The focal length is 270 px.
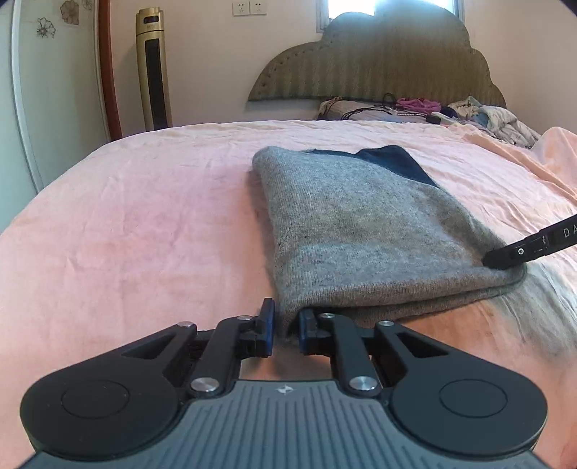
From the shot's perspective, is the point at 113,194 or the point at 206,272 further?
the point at 113,194

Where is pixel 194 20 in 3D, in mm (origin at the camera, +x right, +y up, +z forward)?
(-450, 1105, 957)

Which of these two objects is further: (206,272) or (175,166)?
(175,166)

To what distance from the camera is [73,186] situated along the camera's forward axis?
343 millimetres

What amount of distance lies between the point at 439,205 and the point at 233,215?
19.2 centimetres

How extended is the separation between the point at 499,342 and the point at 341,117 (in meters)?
1.152

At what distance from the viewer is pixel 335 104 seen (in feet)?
3.964

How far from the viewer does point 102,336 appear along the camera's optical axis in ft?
0.449

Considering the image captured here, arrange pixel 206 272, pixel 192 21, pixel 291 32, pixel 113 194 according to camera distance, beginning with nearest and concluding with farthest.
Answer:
pixel 206 272 < pixel 113 194 < pixel 192 21 < pixel 291 32

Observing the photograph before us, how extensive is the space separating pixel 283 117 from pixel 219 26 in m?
0.623

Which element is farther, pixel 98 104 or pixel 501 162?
pixel 98 104

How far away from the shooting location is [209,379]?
6.2cm

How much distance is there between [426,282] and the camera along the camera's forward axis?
0.140 metres

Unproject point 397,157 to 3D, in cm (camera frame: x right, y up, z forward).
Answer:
(14.4, 10.6, 31.1)

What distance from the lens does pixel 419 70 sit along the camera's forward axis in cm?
126.5

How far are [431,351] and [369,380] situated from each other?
0.030 m

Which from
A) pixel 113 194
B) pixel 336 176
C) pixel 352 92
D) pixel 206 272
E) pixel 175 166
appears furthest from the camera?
pixel 352 92

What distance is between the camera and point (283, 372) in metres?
0.127

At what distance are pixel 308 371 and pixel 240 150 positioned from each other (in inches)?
15.15

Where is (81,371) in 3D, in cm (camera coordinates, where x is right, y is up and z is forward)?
(-5.7, -3.7, 5.3)

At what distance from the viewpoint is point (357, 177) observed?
23.6 cm

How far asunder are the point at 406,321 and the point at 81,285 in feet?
0.784

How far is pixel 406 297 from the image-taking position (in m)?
0.137
